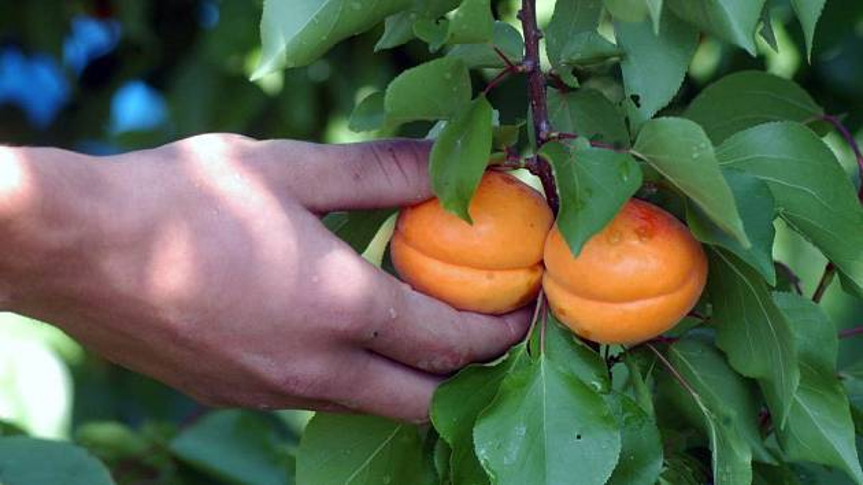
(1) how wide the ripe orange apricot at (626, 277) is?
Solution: 0.050 meters.
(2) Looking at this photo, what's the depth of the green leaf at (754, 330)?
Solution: 0.653 meters.
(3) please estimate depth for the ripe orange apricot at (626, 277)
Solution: 0.626 meters.
